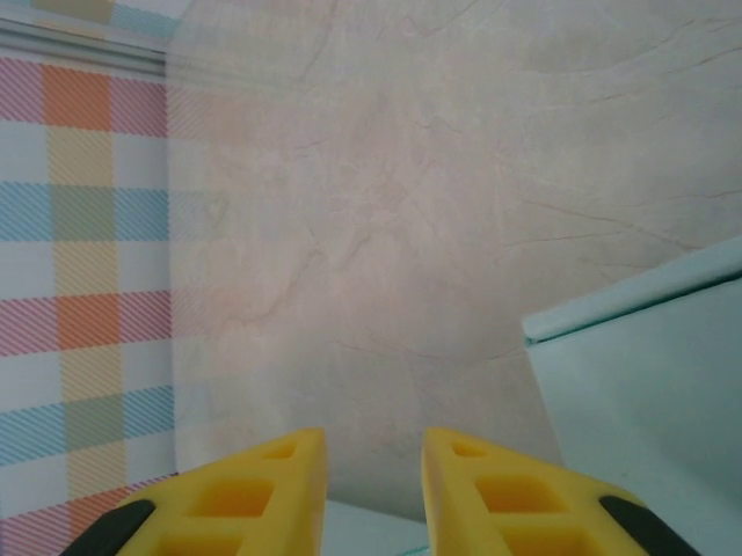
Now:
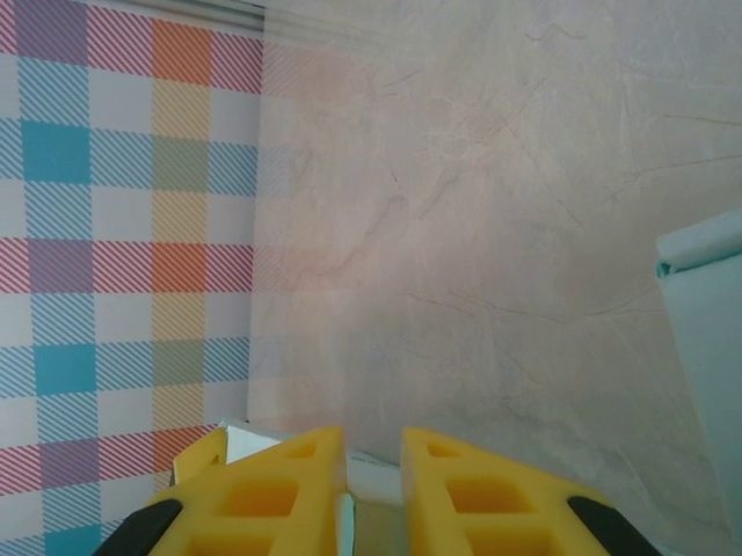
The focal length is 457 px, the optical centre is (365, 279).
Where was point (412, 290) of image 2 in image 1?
[337, 337]
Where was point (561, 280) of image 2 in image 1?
[464, 330]
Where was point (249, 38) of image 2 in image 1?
[151, 83]
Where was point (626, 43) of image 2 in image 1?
[493, 141]
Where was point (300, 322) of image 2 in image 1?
[229, 369]
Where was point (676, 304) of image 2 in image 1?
[538, 367]
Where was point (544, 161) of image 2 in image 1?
[440, 229]
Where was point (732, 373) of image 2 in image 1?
[576, 418]
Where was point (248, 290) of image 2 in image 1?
[168, 336]
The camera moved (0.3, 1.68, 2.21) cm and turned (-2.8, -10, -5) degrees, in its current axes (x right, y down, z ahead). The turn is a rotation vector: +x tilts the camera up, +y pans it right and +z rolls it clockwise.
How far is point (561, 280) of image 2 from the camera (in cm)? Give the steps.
Same point in image 1: (464, 330)
Lens distortion: small
With the camera's turn undone = (464, 330) rotated by (2.8, 10, 5) degrees = (547, 322)
Parallax in y = 322 - 280 = 42 px
Pixels from centre = 322 - 279 = 43 px
Depth = (focal length * move down - pixels from centre * move ahead) / parallax = (457 * 1.68 - 43 * 2.21) / 42 = (767.76 - 95.03) / 42 = 672.73 / 42 = 16.0 cm
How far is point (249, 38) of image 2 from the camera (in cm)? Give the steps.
Same point in image 1: (151, 83)
Lens distortion: small
With the camera's turn undone = (151, 83) rotated by (2.8, 10, 5) degrees = (256, 55)
Parallax in y = 55 - 38 = 17 px
Pixels from centre = 55 - 279 = -224 px
Depth = (focal length * move down - pixels from centre * move ahead) / parallax = (457 * 1.68 - (-224) * 2.21) / 17 = (767.76 - (-495.04)) / 17 = 1262.8 / 17 = 74.3 cm
